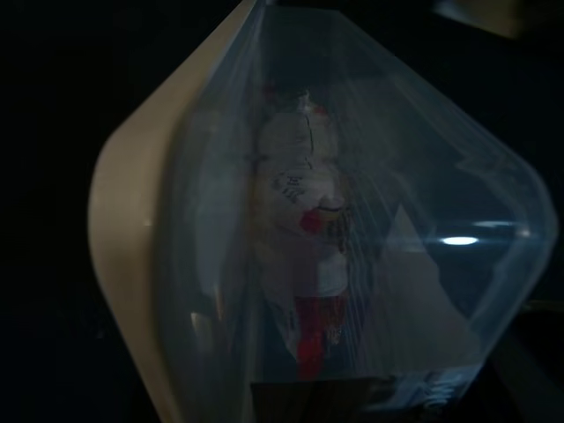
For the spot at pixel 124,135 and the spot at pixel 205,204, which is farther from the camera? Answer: the spot at pixel 205,204
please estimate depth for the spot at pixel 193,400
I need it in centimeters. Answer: 11.0 cm
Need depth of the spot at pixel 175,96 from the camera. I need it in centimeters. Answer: 9.8 cm
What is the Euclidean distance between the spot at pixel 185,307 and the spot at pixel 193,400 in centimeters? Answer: 3.5 cm
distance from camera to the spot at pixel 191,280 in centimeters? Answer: 10.3 cm
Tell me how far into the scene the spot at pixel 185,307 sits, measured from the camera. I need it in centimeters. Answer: 9.7 cm
